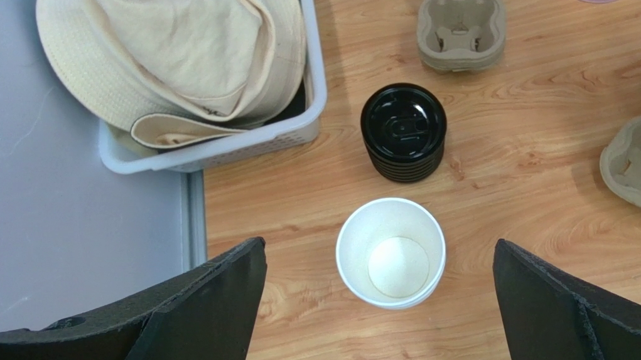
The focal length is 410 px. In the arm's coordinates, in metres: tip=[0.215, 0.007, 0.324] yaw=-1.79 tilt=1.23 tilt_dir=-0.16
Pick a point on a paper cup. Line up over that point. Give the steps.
Paper cup: pixel (390, 243)
Going straight down, the gripper lands at: (412, 305)
Gap right in the image ≈ -0.027 m
Gap up in the image ≈ 0.069 m
Image right, in the arm's axes = (cos(yaw), sin(yaw)) = (cos(-1.79), sin(-1.79)) = (-0.217, -0.976)
Image up, in the arm's axes = (-sin(yaw), cos(yaw)) = (0.976, -0.217)
Move = gap right × image right + gap up × image up = -0.027 × (-0.217, -0.976) + 0.069 × (0.976, -0.217) = (0.073, 0.011) m
Goal = tip + move = (0.215, 0.007) + (0.073, 0.011) = (0.288, 0.018) m
Distance to move = √(0.073² + 0.011²) = 0.074 m
Lined up before the move (within 0.02 m)? 0.074 ≥ 0.02, so no
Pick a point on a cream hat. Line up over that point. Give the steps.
Cream hat: pixel (175, 44)
Going straight down, the gripper lands at: (412, 305)
Gap right in the image ≈ -0.204 m
Gap up in the image ≈ 0.219 m
Image right, in the arm's axes = (cos(yaw), sin(yaw)) = (cos(-1.79), sin(-1.79)) = (-0.217, -0.976)
Image up, in the arm's axes = (-sin(yaw), cos(yaw)) = (0.976, -0.217)
Move = gap right × image right + gap up × image up = -0.204 × (-0.217, -0.976) + 0.219 × (0.976, -0.217) = (0.258, 0.152) m
Goal = tip + move = (0.215, 0.007) + (0.258, 0.152) = (0.473, 0.159) m
Distance to move = √(0.258² + 0.152²) = 0.299 m
Lined up before the move (within 0.02 m)? 0.299 ≥ 0.02, so no
